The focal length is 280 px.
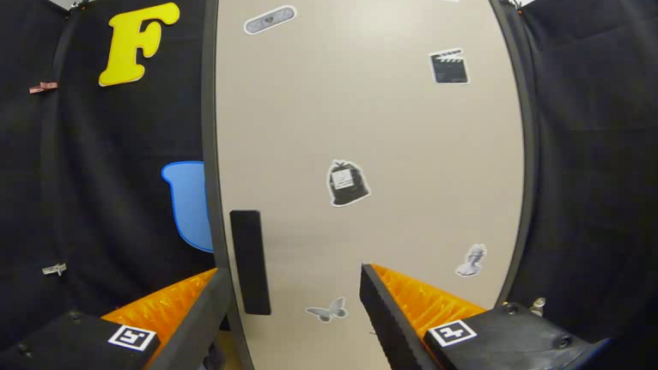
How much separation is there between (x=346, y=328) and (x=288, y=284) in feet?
0.364

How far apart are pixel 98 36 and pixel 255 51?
800 millimetres

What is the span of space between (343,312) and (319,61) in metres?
0.336

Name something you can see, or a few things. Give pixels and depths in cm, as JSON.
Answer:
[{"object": "shoe cabinet door", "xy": [368, 174], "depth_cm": 29.1}]

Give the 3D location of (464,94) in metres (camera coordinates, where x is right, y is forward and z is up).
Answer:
(0.161, 0.285, 0.114)

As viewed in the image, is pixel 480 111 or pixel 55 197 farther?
pixel 55 197

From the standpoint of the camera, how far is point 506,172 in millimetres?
303

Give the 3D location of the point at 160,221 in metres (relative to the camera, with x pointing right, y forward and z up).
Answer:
(-0.467, 0.689, -0.131)

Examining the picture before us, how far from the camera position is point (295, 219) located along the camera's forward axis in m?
0.294

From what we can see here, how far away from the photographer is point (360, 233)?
0.301 meters

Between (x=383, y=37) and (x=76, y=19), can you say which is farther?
(x=76, y=19)

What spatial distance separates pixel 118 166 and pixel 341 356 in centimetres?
76.2

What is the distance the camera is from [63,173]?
22.45 inches

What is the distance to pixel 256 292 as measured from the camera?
30.6cm

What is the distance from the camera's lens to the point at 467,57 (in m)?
0.278

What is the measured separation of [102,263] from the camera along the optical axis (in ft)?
2.134

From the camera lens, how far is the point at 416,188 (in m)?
0.297

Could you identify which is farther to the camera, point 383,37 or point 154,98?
point 154,98
